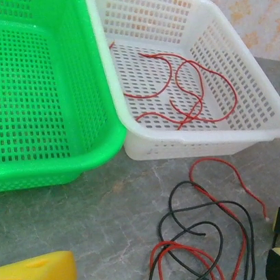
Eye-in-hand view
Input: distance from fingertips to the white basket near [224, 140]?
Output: 0.237 metres
